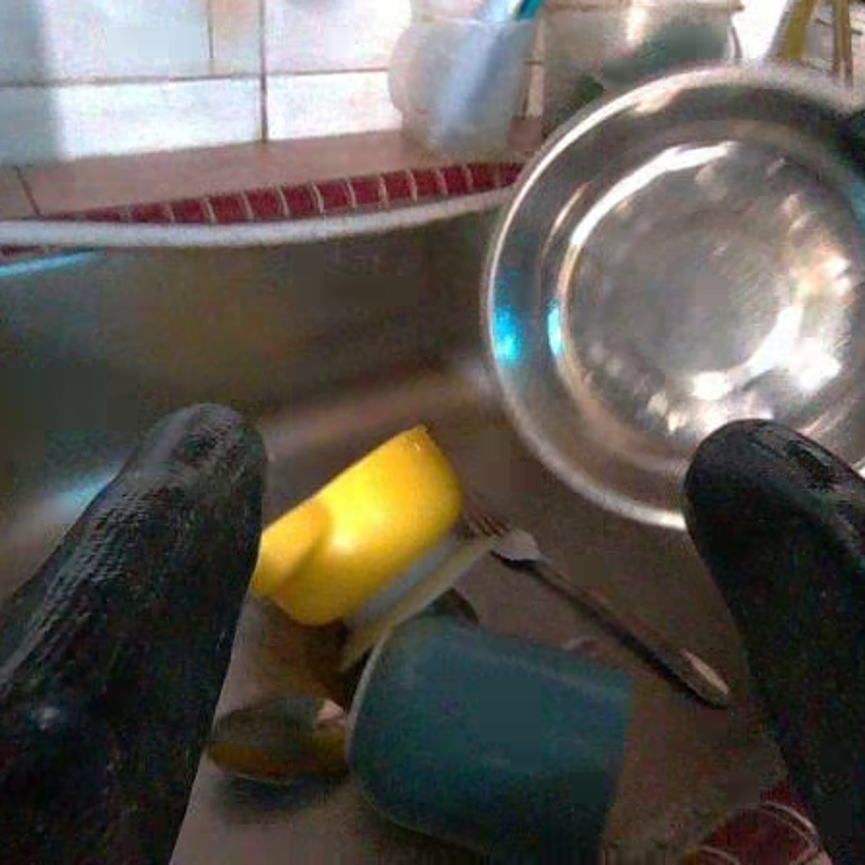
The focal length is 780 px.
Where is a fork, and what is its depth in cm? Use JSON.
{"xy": [590, 606], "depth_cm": 40.4}
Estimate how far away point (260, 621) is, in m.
0.36
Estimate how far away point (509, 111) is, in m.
0.45
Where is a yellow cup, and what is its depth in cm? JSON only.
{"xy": [361, 526], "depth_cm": 32.2}
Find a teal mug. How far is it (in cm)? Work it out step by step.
Position in the image: (495, 739)
Endpoints: (358, 690), (617, 790)
Size in pixels = sqrt((617 - 358)^2 + (790 - 690)^2) = 278 px
Real size: about 9.6 cm
Distance from the camera = focal length * real size / size in pixels = 780 * 9.6 / 278 = 26.9 cm
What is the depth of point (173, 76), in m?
0.40
